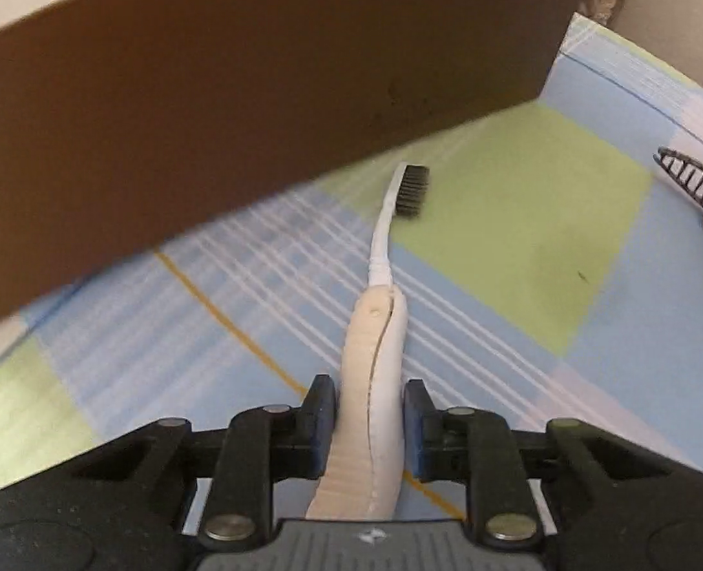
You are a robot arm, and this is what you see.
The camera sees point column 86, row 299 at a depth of 18.7 cm.
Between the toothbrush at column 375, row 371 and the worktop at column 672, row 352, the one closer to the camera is the toothbrush.
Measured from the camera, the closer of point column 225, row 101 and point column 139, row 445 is point column 139, row 445.
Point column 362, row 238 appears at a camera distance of 21.0 cm.
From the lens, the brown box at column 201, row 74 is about 14.3 cm away.
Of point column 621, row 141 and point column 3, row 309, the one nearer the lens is point column 3, row 309.
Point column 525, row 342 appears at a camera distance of 18.7 cm.
